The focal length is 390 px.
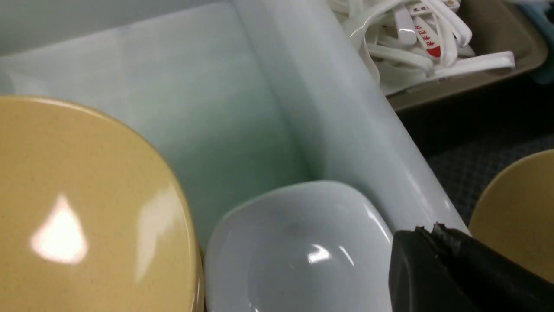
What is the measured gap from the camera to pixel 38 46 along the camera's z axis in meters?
0.475

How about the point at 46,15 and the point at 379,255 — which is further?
the point at 46,15

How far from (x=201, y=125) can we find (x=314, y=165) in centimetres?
13.2

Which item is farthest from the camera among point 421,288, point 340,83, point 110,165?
point 340,83

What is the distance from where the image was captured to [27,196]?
23.7 centimetres

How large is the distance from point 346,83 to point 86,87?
0.319 meters

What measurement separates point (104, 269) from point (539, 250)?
0.349 metres

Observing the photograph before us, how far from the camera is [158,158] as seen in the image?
0.659 ft

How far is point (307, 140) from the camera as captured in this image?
0.386m

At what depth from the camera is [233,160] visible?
0.406 m

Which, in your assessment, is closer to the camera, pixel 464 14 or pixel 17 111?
pixel 17 111

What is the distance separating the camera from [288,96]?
1.307 feet

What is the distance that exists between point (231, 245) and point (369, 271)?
92 mm

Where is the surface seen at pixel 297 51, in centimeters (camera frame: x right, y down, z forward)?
(1.6, -9.6, 34.2)

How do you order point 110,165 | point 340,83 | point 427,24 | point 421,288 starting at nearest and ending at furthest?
point 421,288 → point 110,165 → point 340,83 → point 427,24

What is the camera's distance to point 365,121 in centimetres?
26.4

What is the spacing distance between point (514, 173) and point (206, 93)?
0.314m

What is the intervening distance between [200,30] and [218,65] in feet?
0.200

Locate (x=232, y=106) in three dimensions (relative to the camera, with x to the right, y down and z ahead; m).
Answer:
(-0.052, -0.061, 0.438)

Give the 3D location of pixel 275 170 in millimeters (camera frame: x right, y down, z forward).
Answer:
(-4, 10, 402)

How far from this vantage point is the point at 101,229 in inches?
9.11

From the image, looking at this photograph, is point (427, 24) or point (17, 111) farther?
point (427, 24)

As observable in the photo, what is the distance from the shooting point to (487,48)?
0.414 meters
